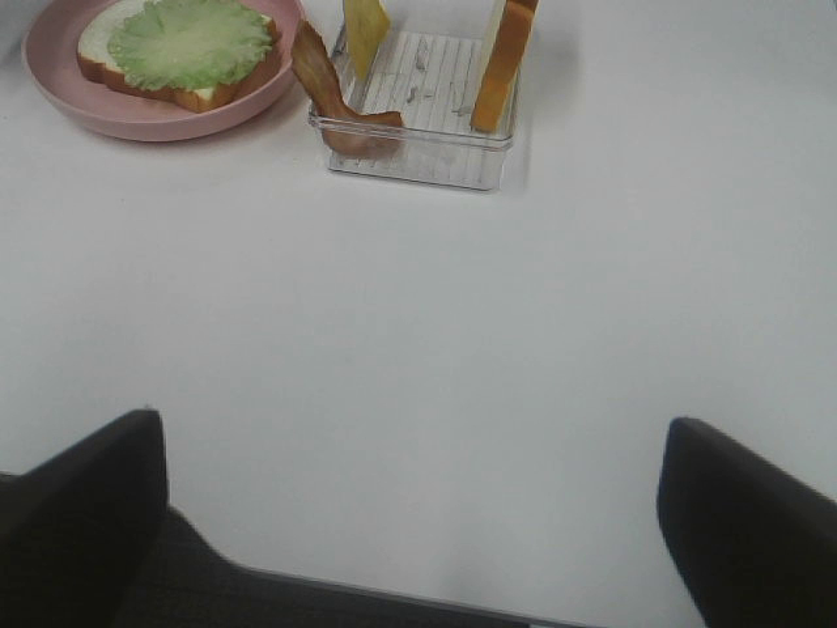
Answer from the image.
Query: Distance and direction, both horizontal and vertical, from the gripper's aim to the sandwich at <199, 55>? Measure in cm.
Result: 15.0 cm left and 6.1 cm up in the end effector's frame.
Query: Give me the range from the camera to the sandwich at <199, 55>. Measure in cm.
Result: Its depth is about 47.6 cm.
